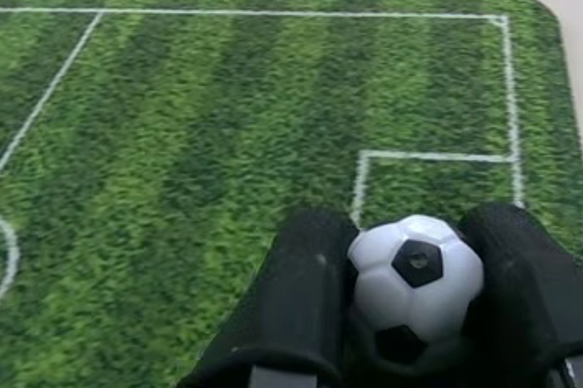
Any idea how wide the soccer ball at (418, 283) is, in meters? Return JSON.
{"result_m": 0.015}
Give me the range from the camera to the soccer ball at (418, 283). Measure in meters. Return JSON.
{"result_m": 0.081}
